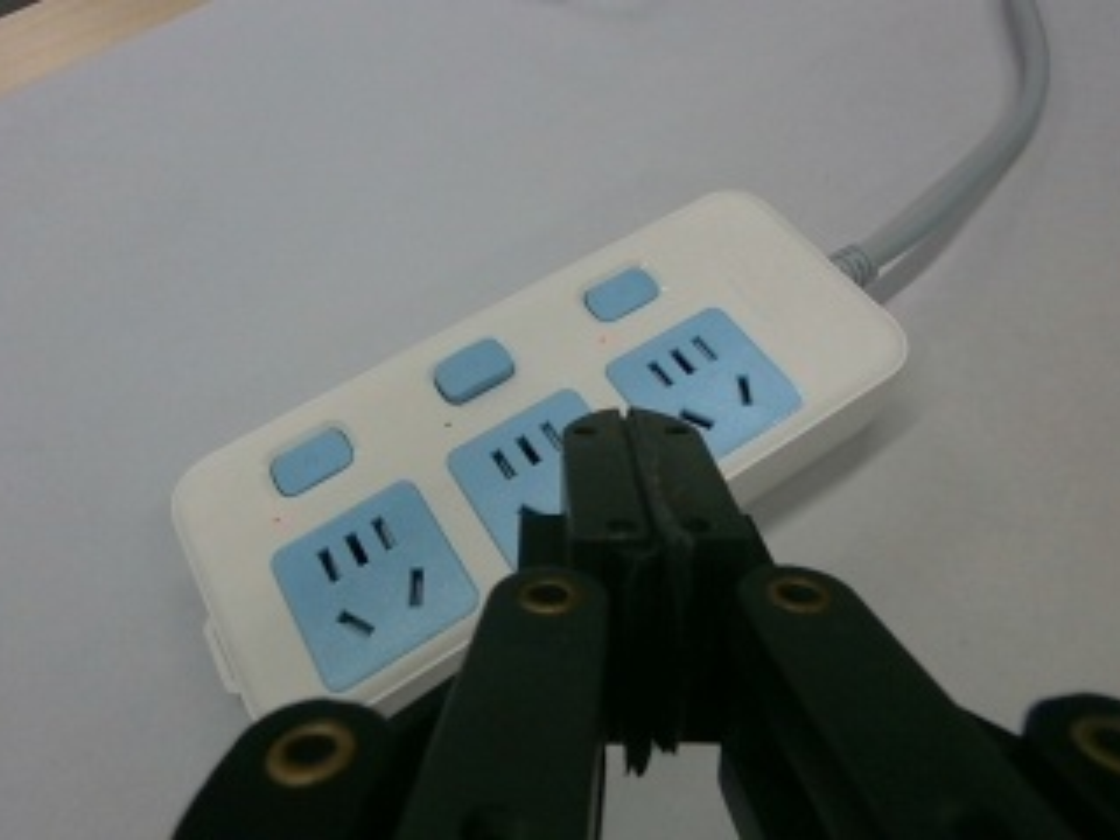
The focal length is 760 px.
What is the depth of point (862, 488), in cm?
19.4
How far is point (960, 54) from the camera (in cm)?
27.8
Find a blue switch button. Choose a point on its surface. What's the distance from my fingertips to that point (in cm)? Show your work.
Where the fingertips would meet: pixel (628, 471), depth ≈ 11.4 cm
Blue switch button: pixel (477, 365), depth ≈ 17.8 cm
Ahead = object depth - fingertip depth = 17.8 - 11.4 = 6.4 cm
Right of the fingertips ≈ -3.0 cm
Down from the fingertips ≈ -2.0 cm
Total distance = √(ahead² + right² + down²) = √(6.4² + (-3.0)² + (-2.0)²) = 7.3 cm
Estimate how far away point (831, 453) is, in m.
0.199
